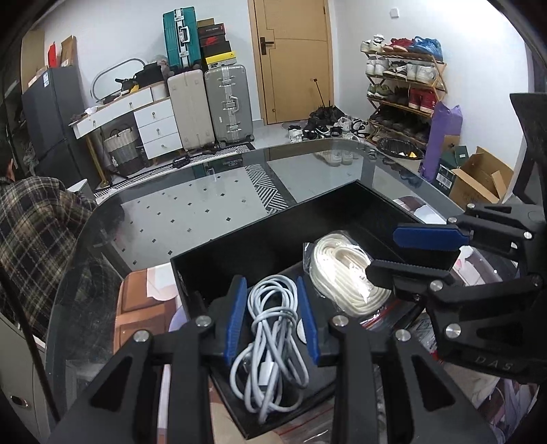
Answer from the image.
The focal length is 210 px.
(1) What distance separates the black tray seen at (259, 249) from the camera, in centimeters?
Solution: 16.7cm
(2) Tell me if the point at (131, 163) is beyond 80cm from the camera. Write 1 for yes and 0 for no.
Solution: 1
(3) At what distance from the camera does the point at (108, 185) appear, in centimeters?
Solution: 153.1cm
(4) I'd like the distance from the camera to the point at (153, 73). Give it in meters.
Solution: 1.163m
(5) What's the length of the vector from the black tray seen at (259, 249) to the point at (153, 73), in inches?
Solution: 74.1in
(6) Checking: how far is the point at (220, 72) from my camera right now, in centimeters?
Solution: 129.7cm
